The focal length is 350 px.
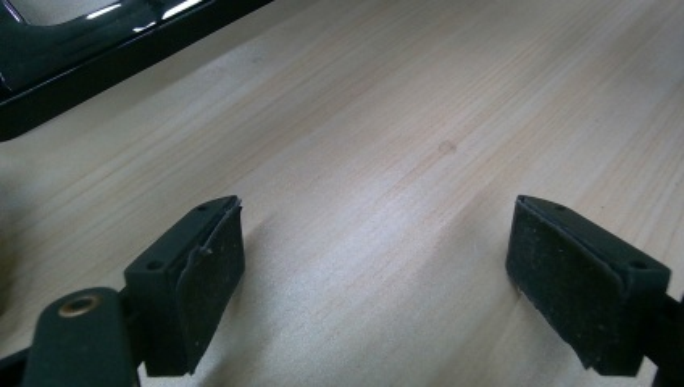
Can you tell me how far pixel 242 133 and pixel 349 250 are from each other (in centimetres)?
5.8

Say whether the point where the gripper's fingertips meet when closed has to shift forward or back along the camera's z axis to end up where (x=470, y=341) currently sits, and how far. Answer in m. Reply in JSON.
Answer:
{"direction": "back", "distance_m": 0.020}

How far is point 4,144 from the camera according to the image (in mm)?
123

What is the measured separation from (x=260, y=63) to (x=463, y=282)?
11.3cm

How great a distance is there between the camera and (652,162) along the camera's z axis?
0.395 ft

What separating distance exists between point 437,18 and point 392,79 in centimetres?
4.5

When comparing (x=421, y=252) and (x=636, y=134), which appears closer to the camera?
(x=421, y=252)

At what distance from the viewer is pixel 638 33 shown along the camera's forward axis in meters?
0.153

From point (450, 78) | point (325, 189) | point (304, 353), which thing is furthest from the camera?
point (450, 78)

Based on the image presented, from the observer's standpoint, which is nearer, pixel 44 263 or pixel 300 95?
pixel 44 263

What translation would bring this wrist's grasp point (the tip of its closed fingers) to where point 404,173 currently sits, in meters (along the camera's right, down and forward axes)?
(0.011, -0.014, 0.005)

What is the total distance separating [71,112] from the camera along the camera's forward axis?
130 mm

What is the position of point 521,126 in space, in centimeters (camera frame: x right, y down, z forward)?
(6.6, -2.5, 12.8)

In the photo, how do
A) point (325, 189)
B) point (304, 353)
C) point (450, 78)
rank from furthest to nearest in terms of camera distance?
point (450, 78), point (325, 189), point (304, 353)

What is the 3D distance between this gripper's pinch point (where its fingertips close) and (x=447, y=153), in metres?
0.036

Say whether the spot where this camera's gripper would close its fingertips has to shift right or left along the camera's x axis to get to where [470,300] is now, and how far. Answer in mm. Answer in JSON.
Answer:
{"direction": "right", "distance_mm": 27}

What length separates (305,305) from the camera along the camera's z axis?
0.321ft

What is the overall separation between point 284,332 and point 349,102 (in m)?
0.084

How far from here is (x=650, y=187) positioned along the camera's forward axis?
4.54 inches

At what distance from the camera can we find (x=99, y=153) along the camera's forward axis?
121mm

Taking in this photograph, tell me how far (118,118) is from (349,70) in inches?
3.51

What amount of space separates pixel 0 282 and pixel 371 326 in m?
0.106

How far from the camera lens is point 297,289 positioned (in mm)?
100

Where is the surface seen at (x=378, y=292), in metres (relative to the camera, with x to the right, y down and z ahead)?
(0.010, 0.028, 0.100)

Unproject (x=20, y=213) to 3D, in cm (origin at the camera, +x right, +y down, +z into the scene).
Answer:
(-10.2, 0.6, 11.0)

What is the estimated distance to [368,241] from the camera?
0.352ft

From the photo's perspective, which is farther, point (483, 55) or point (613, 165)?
point (483, 55)
